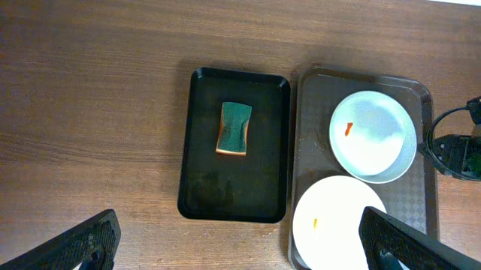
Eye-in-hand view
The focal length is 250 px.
- Relative to where the black tray at pixel (233,190) is in the frame, is the sponge up or down?
A) down
B) up
- B
- Along the horizontal axis, is the gripper to the left of the black tray at pixel (233,190)?
A) Yes
B) No
- B
- What's the sideways direction that gets the gripper in line with the sponge?
A) left
B) right
- A
